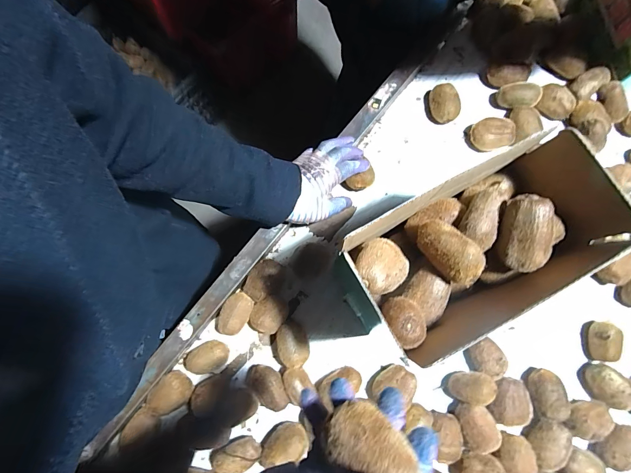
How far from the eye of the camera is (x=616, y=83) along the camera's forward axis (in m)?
0.525

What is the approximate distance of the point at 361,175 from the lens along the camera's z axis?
0.522 meters

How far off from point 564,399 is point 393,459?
0.407 metres

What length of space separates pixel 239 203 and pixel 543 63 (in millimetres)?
584

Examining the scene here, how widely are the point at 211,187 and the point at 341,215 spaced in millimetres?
211

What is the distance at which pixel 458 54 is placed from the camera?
60.0cm

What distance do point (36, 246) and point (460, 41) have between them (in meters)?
0.680

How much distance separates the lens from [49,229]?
192 mm

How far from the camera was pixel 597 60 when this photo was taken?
0.558m

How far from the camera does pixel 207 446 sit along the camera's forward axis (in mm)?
454

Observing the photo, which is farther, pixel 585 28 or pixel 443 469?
pixel 585 28

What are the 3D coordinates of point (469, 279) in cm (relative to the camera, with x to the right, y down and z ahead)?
(15.3, 4.3, 32.9)

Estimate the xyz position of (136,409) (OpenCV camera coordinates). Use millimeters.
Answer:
(-253, 245, 478)

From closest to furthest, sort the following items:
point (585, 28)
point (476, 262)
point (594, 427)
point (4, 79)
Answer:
point (4, 79) → point (476, 262) → point (594, 427) → point (585, 28)

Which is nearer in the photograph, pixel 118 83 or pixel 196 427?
pixel 118 83

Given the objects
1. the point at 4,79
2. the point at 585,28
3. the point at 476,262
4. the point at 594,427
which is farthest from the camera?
the point at 585,28

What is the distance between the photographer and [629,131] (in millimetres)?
553

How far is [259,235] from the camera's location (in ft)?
1.678

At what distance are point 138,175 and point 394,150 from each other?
1.281ft

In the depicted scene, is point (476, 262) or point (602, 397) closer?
point (476, 262)

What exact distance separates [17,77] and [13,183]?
58mm

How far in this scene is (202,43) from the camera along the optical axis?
1.138 meters

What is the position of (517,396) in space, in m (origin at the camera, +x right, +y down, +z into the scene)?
(0.278, 0.220, 0.453)
